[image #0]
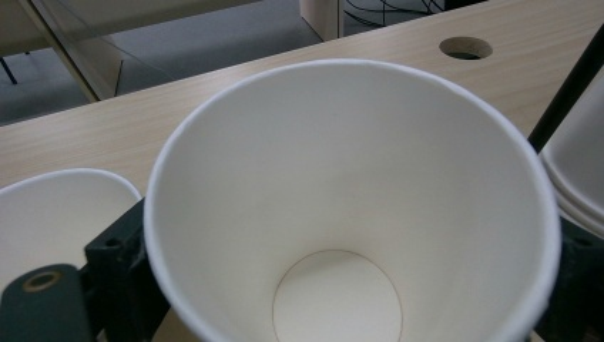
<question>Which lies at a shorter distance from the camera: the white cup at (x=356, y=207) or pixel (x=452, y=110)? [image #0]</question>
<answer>pixel (x=452, y=110)</answer>
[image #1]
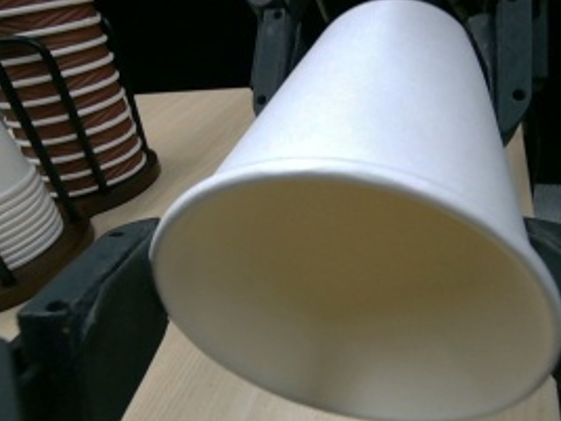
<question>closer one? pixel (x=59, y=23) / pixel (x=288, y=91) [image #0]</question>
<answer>pixel (x=288, y=91)</answer>
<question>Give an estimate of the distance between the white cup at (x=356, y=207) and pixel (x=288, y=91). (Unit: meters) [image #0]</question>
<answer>0.058</answer>
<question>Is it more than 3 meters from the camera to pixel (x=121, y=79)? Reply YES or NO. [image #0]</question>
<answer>NO.</answer>
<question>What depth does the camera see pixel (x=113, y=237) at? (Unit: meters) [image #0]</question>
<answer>0.065</answer>
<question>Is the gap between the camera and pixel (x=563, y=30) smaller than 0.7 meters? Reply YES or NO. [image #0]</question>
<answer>YES.</answer>
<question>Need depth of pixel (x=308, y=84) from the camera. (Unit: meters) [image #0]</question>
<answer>0.096</answer>
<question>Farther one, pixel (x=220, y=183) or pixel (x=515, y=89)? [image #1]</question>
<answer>pixel (x=515, y=89)</answer>
